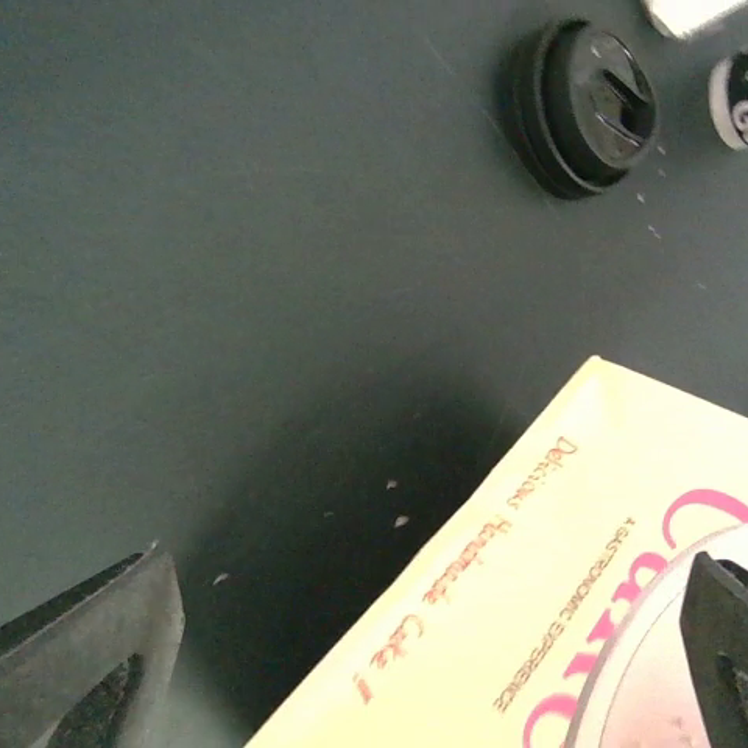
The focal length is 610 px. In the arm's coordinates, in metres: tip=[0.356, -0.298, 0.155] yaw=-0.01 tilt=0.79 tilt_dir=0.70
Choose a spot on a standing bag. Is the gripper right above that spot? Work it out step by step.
Standing bag: pixel (630, 561)
Spot straight below the gripper: (179, 483)
Offset right in the picture ≈ 0.110 m
Offset up in the picture ≈ -0.022 m
Picture right, in the arm's axes = (cos(yaw), sin(yaw)) = (cos(-0.01), sin(-0.01)) = (1.000, -0.010)
Picture up, in the arm's axes = (-sin(yaw), cos(yaw)) = (0.010, 1.000)
Move = offset right · picture right + offset up · picture up = 0.110 · (1.000, -0.010) + (-0.022) · (0.010, 1.000) = (0.110, -0.023) m
Goal = tip + move = (0.356, -0.298) + (0.110, -0.023) = (0.466, -0.321) m
Distance to move = √(0.110² + (-0.023)²) = 0.112 m
Lined up (within 0.02 m)? 0.112 ≥ 0.02, so no
